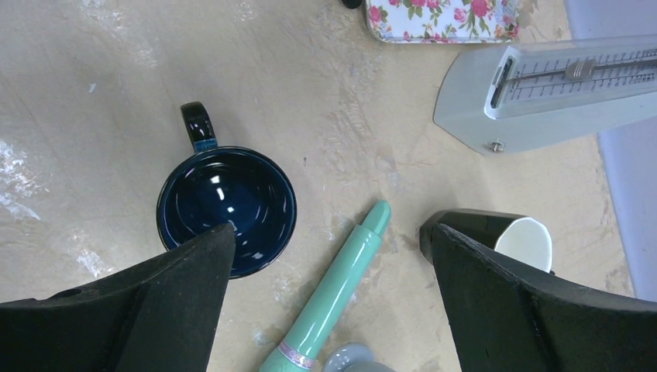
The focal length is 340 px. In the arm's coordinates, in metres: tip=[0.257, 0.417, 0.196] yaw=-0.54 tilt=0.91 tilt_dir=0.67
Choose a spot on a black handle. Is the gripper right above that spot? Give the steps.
Black handle: at (194, 114)
Where the gripper would land: (254, 223)
Offset right in the picture ≈ -0.052 m
Offset up in the picture ≈ 0.076 m
Picture right, in the arm's axes = (cos(yaw), sin(yaw)) = (cos(-0.54), sin(-0.54)) = (0.858, -0.514)
Picture up, in the arm's axes = (-sin(yaw), cos(yaw)) = (0.514, 0.858)
Move = offset right × picture right + offset up × picture up = -0.052 × (0.858, -0.514) + 0.076 × (0.514, 0.858) = (-0.006, 0.092) m
New position = tip + move = (0.257, 0.417) + (-0.006, 0.092) = (0.251, 0.509) m
Distance to move = √((-0.006)² + 0.092²) = 0.092 m
Lined up (within 0.02 m)? 0.092 ≥ 0.02, so no
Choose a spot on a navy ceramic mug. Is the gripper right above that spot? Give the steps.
Navy ceramic mug: at (228, 186)
Where the gripper would land: (254, 223)
Offset right in the picture ≈ -0.022 m
Offset up in the picture ≈ 0.032 m
Picture right, in the arm's axes = (cos(yaw), sin(yaw)) = (cos(-0.54), sin(-0.54)) = (0.858, -0.514)
Picture up, in the arm's axes = (-sin(yaw), cos(yaw)) = (0.514, 0.858)
Move = offset right × picture right + offset up × picture up = -0.022 × (0.858, -0.514) + 0.032 × (0.514, 0.858) = (-0.002, 0.039) m
New position = tip + move = (0.257, 0.417) + (-0.002, 0.039) = (0.255, 0.456) m
Distance to move = √((-0.002)² + 0.039²) = 0.039 m
Lined up (within 0.02 m)? 0.039 ≥ 0.02, so no
